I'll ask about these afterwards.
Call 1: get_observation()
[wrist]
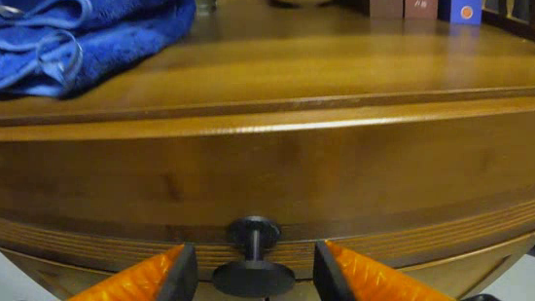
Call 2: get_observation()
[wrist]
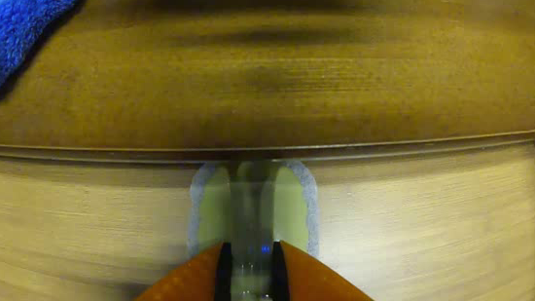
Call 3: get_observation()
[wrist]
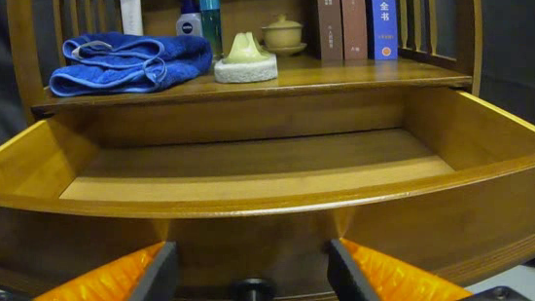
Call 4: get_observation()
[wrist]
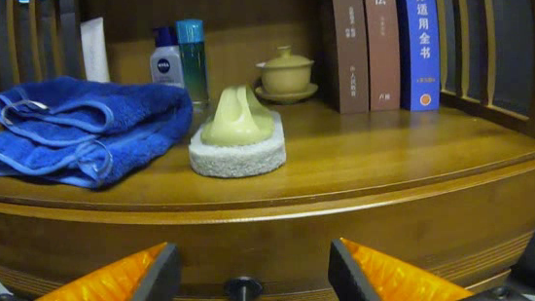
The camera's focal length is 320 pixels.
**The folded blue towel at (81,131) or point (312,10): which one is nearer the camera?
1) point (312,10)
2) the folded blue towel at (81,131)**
2)

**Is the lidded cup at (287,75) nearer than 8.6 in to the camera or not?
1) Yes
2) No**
2)

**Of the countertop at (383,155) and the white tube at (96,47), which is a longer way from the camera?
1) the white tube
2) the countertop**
1)

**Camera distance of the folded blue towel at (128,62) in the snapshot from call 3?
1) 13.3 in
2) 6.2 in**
1)

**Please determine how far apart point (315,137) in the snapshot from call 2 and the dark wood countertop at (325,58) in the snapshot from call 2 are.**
1.3 in.

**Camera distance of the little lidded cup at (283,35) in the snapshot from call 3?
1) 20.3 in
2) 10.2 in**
1)

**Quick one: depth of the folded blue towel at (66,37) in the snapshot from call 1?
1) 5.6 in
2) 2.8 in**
1)

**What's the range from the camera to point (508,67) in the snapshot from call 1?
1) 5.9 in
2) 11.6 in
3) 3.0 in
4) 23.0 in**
1)

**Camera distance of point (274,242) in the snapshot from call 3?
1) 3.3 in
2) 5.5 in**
2)

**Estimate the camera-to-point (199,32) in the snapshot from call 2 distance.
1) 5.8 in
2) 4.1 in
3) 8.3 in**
2)

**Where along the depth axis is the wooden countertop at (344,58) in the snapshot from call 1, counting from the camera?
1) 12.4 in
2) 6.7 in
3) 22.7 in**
2)

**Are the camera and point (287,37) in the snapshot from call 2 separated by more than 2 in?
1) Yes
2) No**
1)

